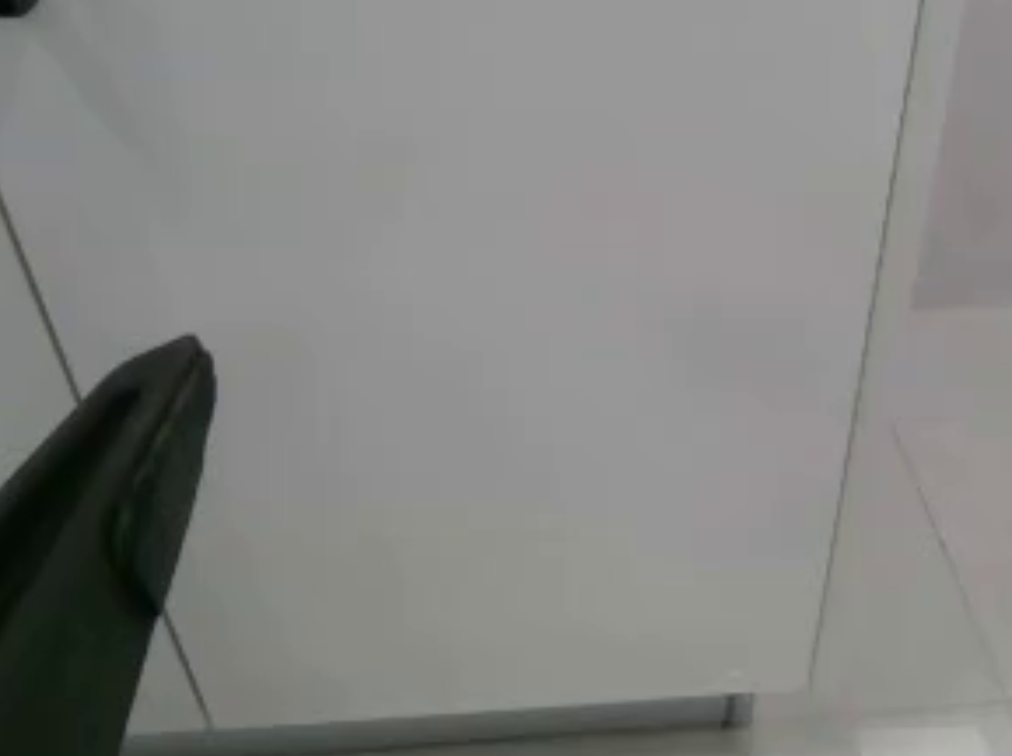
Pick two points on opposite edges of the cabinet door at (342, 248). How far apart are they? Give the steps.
Actual size: about 37.1 cm
Edges: (26, 248), (873, 248)
Apparent size = 873 - 26 = 847 px
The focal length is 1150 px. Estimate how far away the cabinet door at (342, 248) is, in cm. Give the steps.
Distance from the camera = focal length * actual size / apparent size = 1150 * 37.1 / 847 = 50.4 cm
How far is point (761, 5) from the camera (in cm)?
43.7
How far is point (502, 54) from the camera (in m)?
0.446
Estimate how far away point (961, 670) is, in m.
0.839
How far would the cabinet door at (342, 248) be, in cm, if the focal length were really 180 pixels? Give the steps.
Distance from the camera = focal length * actual size / apparent size = 180 * 37.1 / 847 = 7.9 cm
